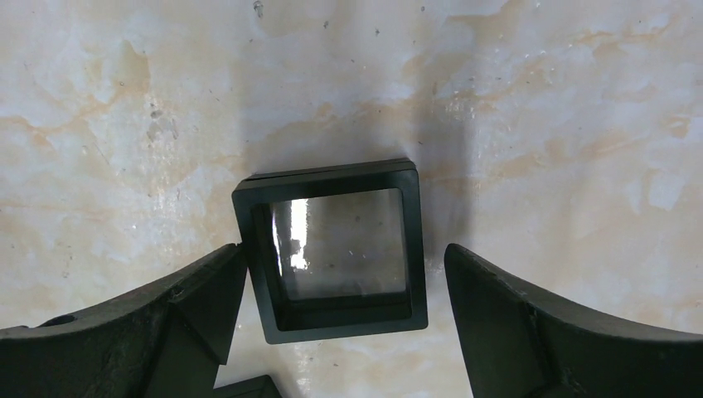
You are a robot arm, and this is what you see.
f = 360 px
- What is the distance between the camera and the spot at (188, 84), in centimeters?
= 14.2
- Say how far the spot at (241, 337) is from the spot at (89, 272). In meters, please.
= 0.079
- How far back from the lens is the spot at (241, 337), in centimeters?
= 17.9
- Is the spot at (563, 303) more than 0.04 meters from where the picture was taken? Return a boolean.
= true
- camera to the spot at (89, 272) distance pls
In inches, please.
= 6.7
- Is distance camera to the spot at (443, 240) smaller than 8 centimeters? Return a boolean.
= false
